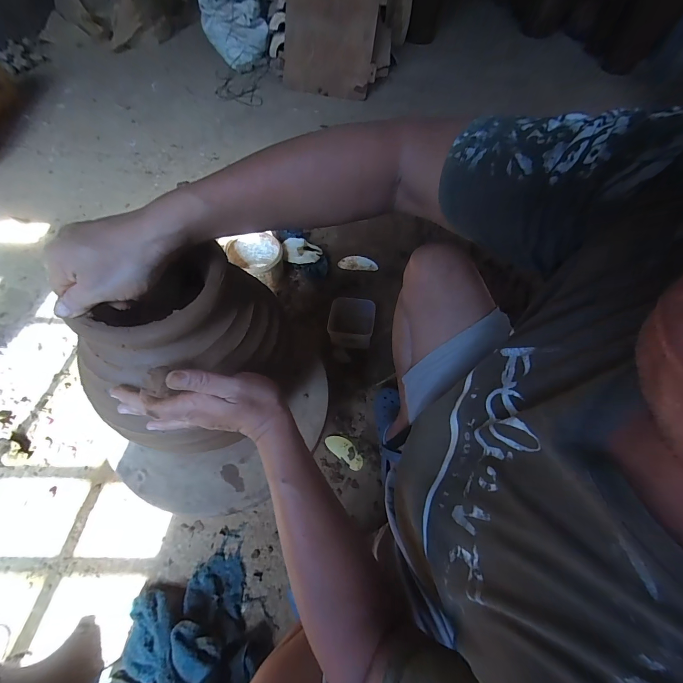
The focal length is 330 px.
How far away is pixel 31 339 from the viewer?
0.964 m

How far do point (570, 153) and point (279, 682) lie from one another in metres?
0.573

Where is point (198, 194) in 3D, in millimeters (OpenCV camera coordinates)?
(-124, -129, 289)

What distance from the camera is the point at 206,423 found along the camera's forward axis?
1.122 feet

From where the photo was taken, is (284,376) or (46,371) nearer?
(284,376)

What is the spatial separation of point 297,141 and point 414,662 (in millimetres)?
434

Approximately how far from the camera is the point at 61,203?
4.241 ft

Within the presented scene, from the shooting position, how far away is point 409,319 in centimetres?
60.9

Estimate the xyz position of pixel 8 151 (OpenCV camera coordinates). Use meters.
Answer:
(-1.436, -0.819, 1.430)

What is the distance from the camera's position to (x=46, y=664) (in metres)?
0.612

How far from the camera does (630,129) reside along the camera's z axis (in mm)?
211

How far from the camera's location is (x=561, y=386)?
0.719ft

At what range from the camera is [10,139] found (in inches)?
57.86

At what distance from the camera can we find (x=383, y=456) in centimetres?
74.7

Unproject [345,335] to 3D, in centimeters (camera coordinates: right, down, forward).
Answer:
(1.2, -1.8, 94.6)

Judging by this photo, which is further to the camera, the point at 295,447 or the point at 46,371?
the point at 46,371

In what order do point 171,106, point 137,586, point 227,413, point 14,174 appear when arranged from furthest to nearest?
point 171,106 → point 14,174 → point 137,586 → point 227,413

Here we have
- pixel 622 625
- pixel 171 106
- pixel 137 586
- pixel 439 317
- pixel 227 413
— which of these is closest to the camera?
pixel 622 625

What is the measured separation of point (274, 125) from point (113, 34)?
1.319 meters

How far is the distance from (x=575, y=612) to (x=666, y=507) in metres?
0.068

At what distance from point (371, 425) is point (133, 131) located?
1.706 meters

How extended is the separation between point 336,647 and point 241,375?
24.6cm

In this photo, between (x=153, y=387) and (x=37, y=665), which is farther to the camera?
(x=37, y=665)
